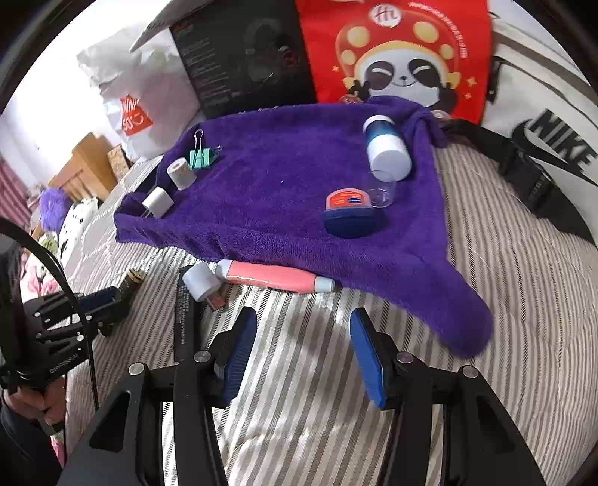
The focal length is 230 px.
For the spot at pixel (109, 291) versus the spot at pixel (484, 325), the deeper object is the spot at pixel (109, 291).
The distance between the lens and the spot at pixel (370, 364) is 8 cm.
The distance from the camera to the spot at pixel (142, 187) minus the distance to the spot at pixel (401, 202) comes out to 6 cm.
From where the picture was taken, the spot at pixel (362, 341) is about 9 cm away.
The camera sees the spot at pixel (454, 181) at a depth of 18 cm.
